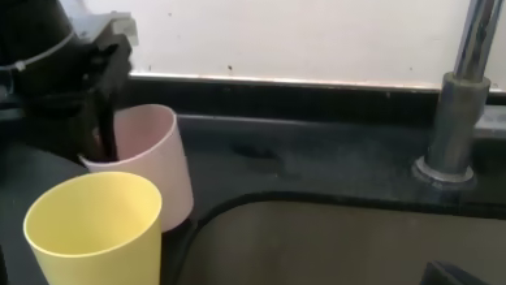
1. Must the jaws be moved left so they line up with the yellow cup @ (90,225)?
yes
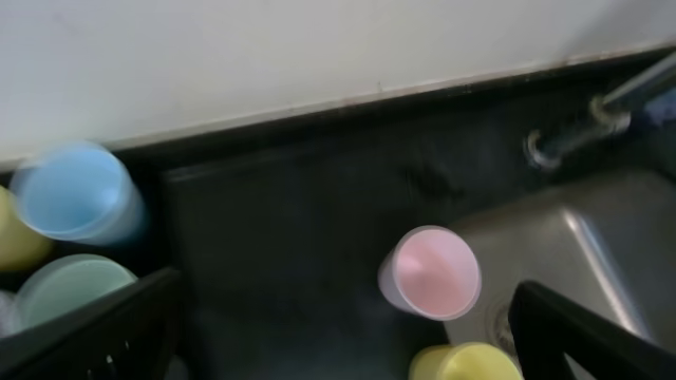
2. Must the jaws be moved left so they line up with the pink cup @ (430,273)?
no
